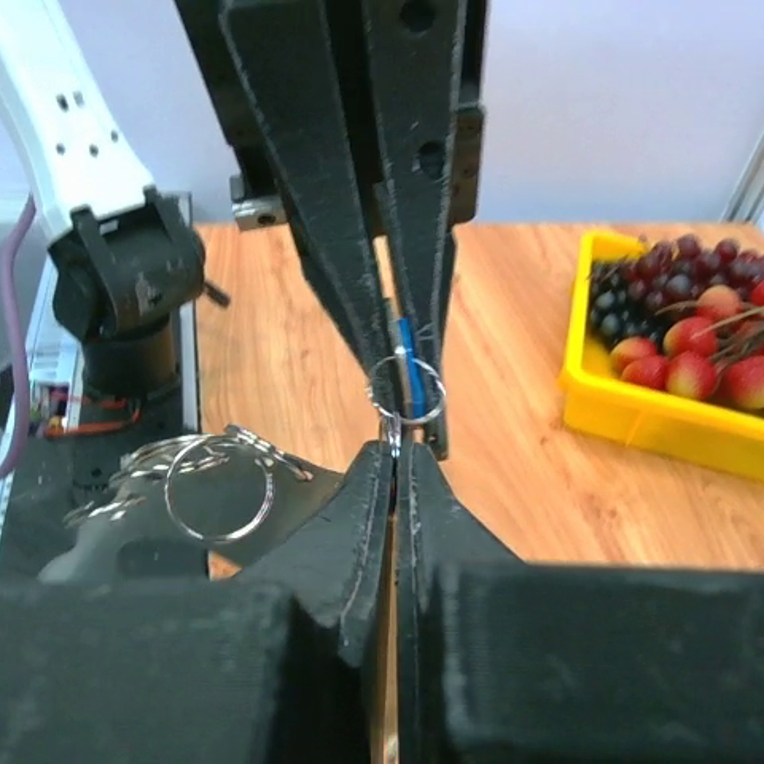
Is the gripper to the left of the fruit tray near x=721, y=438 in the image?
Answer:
yes
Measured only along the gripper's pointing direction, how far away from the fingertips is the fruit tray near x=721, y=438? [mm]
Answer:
Something like 208 mm.
